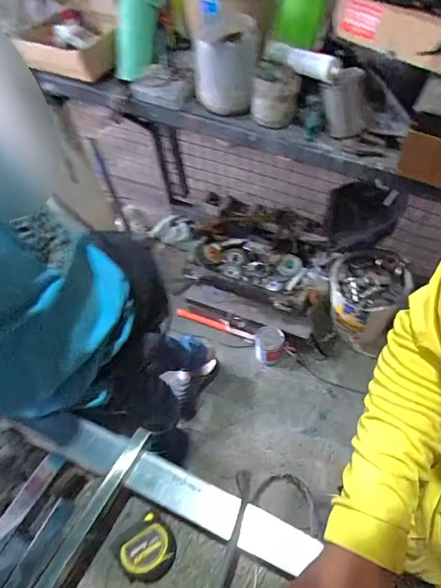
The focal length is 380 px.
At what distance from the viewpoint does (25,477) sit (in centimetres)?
57.8

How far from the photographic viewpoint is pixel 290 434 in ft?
4.223

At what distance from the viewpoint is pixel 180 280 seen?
1.808 meters

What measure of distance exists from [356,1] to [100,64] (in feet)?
2.609

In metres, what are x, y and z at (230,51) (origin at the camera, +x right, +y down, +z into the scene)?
(0.030, -0.512, 0.906)

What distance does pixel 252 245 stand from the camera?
161.9 cm

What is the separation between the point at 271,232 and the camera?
1638 mm

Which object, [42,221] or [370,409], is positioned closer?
[370,409]

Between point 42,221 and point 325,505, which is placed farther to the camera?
point 325,505

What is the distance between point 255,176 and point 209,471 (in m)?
1.181

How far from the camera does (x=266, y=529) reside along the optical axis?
441 mm

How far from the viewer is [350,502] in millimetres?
295

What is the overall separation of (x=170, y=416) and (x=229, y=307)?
471 millimetres

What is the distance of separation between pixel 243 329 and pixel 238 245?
14.21 inches

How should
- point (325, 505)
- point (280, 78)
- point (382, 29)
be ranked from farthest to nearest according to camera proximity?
point (325, 505) > point (280, 78) > point (382, 29)

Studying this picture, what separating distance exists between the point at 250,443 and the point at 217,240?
84.3cm

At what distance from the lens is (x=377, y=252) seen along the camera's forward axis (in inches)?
60.71

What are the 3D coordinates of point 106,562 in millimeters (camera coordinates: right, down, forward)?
(-147, 347, 471)

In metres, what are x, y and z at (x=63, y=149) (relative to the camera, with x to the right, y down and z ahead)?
(-0.633, -0.579, 1.782)

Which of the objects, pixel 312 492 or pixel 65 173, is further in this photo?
pixel 65 173

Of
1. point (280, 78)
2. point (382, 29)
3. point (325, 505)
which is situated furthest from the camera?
point (325, 505)

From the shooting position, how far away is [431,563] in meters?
0.349

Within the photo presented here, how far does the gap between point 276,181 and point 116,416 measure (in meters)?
1.101
